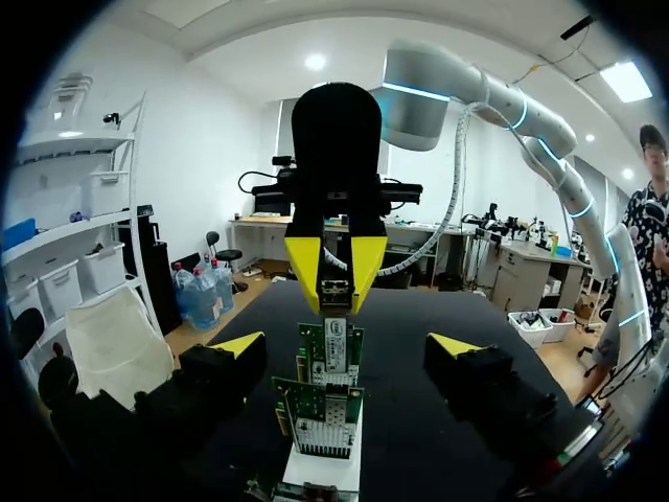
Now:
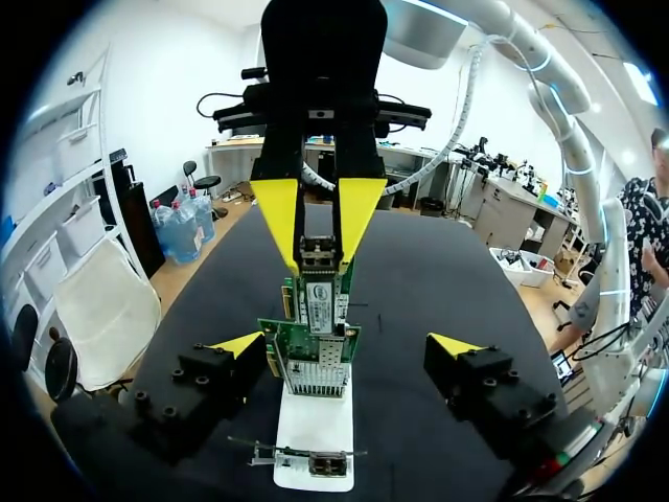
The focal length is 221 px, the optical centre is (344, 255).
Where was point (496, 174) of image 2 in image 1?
[508, 238]
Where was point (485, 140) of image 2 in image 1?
[495, 206]
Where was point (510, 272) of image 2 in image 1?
[530, 333]
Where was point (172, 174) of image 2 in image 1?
[196, 241]
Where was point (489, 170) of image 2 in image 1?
[502, 236]
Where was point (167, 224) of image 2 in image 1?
[187, 288]
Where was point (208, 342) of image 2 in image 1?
hidden
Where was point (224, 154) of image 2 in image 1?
[246, 229]
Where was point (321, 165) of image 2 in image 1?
[339, 247]
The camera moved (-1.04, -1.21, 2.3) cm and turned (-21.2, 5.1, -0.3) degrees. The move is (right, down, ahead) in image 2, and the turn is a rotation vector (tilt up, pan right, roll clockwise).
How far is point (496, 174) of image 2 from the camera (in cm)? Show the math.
In image 1: (508, 238)
Lens distortion: too large to triangulate
Estimated depth ≈ 163.6 cm
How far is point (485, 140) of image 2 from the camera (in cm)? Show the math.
In image 1: (495, 206)
Lens distortion: too large to triangulate
Estimated depth ≈ 163.5 cm
